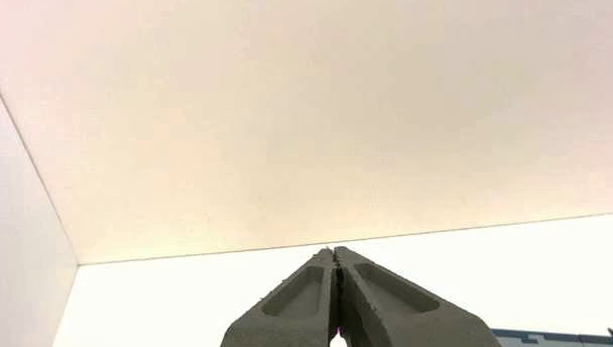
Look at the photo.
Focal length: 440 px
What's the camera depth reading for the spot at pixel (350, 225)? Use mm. approx. 660 millimetres
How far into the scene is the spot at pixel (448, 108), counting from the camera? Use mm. approx. 557 millimetres
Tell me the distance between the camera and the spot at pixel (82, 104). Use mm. approx. 509 millimetres
